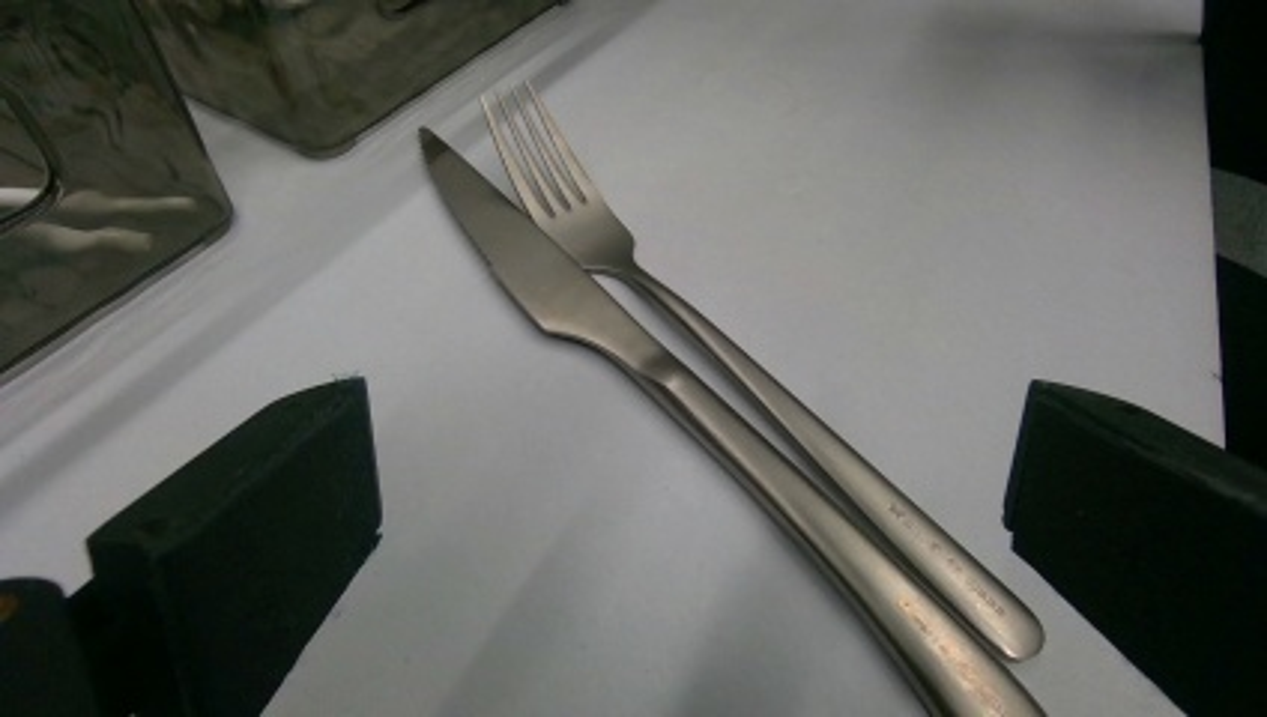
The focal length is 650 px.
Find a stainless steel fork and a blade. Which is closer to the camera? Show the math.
Stainless steel fork: at (560, 198), depth ~ 20.3 cm
Blade: at (560, 297), depth ~ 17.5 cm
Depths: 17.5 < 20.3
Closer to the camera: blade
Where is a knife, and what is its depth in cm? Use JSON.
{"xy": [966, 682], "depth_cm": 12.4}
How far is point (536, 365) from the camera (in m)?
0.166
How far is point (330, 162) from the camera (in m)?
0.205
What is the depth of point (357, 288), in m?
0.176
